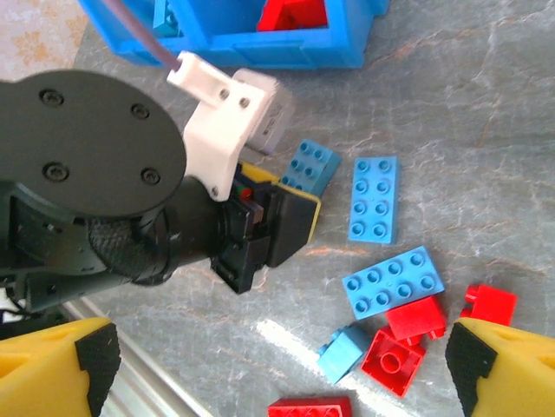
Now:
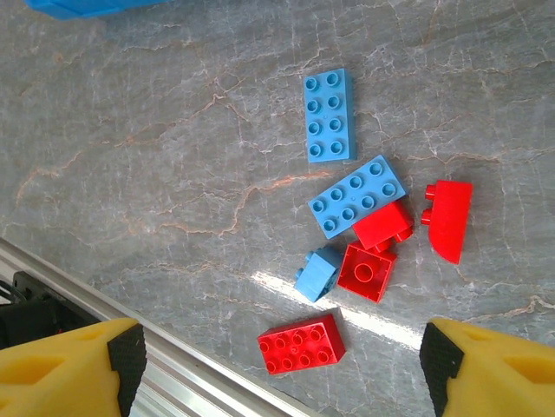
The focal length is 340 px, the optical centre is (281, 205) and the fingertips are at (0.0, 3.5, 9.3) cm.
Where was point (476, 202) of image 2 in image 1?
[516, 312]
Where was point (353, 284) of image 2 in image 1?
[377, 372]
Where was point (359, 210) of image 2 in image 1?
[394, 297]
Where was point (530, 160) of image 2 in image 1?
out of view
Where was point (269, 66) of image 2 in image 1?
[321, 139]
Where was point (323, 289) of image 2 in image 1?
[346, 372]
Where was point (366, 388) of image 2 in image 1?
out of view
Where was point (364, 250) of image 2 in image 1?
[395, 340]
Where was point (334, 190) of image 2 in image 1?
[371, 272]
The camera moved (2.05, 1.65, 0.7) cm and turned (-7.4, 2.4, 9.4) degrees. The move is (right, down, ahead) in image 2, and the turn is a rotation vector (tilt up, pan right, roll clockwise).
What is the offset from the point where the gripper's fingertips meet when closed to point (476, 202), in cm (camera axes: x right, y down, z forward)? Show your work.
Same point in image 1: (516, 312)
Lens distortion: small
With the camera's turn undone = (516, 312) rotated by (7.4, -2.4, -9.4) degrees = (500, 227)
Disparity in y = 227 - 202 = 25 px
Pixels from centre = 227 - 205 = 22 px
Depth = (focal length * move down - pixels from centre * move ahead) / disparity = (340 * 1.65 - 22 * 0.7) / 25 = (561 - 15.4) / 25 = 545.6 / 25 = 21.8 cm
Right of the camera = (x - centre x) * depth / focal length = (476 - 281) * 21.8 / 340 = 12.5 cm
Down from the camera = (y - centre y) * depth / focal length = (202 - 205) * 21.8 / 340 = -0.2 cm
From the fingertips = (right, down, depth) - fingertips = (12.5, -0.2, 21.8) - (0.0, 3.5, 9.3) = (12.5, -3.7, 12.5) cm
Would closing now pinch that exact spot? no
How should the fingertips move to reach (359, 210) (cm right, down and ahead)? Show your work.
Same point in image 1: (394, 297)
Lens distortion: small
With the camera's turn undone = (394, 297) rotated by (7.4, -2.4, -9.4) degrees = (386, 233)
Disparity in x = 386 - 359 = 27 px
Pixels from centre = 386 - 281 = 105 px
Depth = (focal length * move right - pixels from centre * move ahead) / disparity = (340 * 2.05 - 105 * 0.7) / 27 = (697 - 73.5) / 27 = 623.5 / 27 = 23.1 cm
Right of the camera = (x - centre x) * depth / focal length = (359 - 281) * 23.1 / 340 = 5.3 cm
Down from the camera = (y - centre y) * depth / focal length = (210 - 205) * 23.1 / 340 = 0.3 cm
From the fingertips = (right, down, depth) - fingertips = (5.3, 0.3, 23.1) - (0.0, 3.5, 9.3) = (5.3, -3.2, 13.8) cm
Would closing now pinch that exact spot? no
